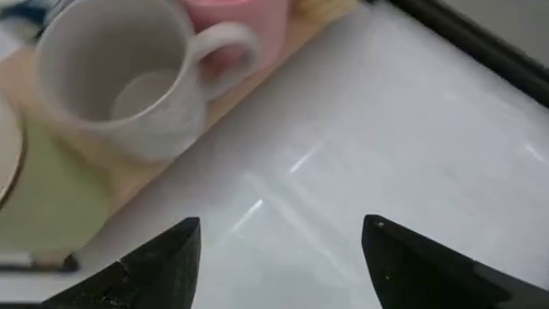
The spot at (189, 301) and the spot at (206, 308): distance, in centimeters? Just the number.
22.2
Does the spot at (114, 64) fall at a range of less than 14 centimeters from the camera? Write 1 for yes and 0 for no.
0
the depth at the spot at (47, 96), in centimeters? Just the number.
20.8
